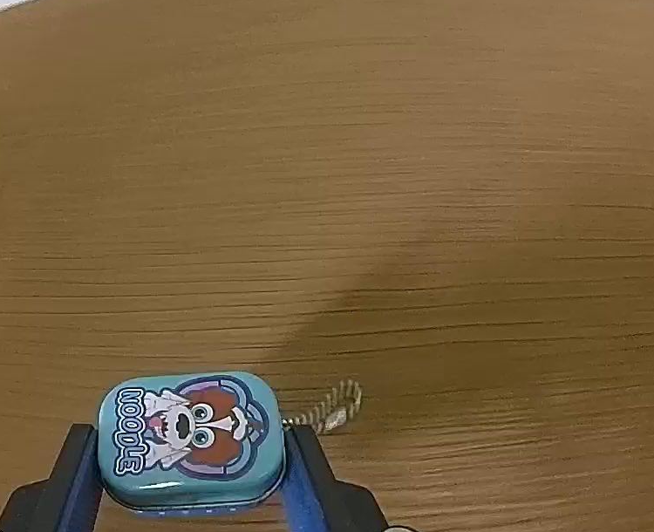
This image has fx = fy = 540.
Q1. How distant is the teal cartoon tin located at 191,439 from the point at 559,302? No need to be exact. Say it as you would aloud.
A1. fourteen centimetres

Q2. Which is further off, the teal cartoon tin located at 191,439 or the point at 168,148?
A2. the point at 168,148

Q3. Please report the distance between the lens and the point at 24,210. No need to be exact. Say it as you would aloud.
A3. twenty-one centimetres

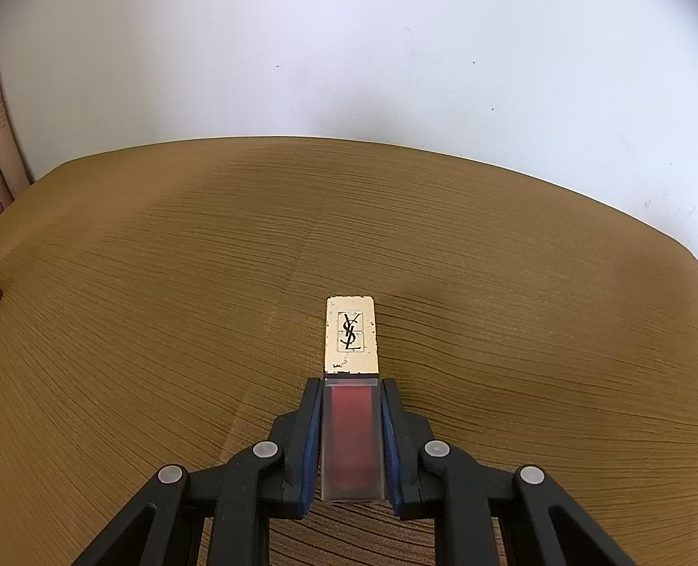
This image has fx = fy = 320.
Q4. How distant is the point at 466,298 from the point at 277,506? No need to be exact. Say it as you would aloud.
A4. sixteen centimetres

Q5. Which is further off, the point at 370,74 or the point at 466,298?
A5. the point at 370,74

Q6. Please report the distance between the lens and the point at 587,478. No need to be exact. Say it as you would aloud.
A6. eleven centimetres

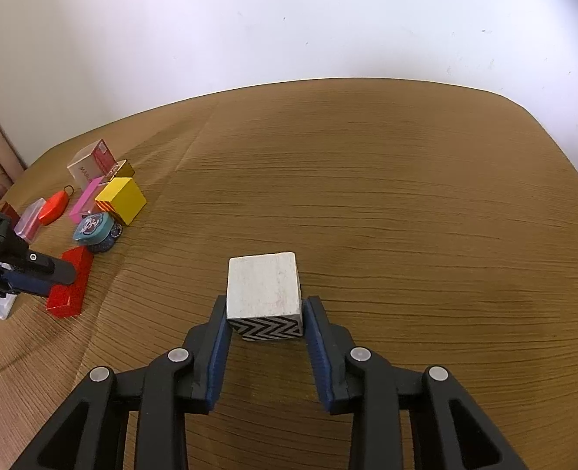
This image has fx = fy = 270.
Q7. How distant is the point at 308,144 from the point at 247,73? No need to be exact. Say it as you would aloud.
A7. twenty-two centimetres

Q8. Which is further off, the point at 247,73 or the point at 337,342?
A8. the point at 247,73

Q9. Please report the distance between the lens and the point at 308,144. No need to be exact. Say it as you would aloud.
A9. twenty-one centimetres

